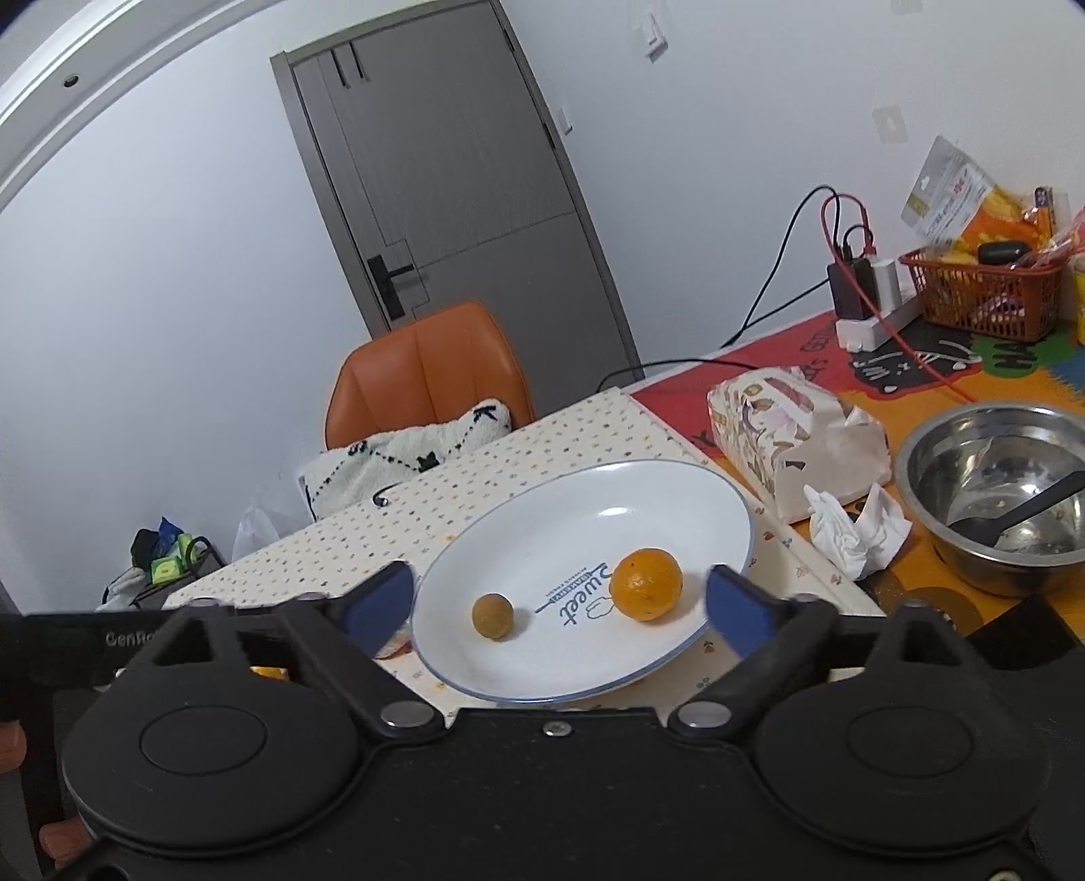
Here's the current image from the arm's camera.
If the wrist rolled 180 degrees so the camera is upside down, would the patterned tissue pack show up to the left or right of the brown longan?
Left.
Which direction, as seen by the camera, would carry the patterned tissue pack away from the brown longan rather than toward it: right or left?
Right.
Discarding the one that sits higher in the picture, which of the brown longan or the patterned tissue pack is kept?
The brown longan.
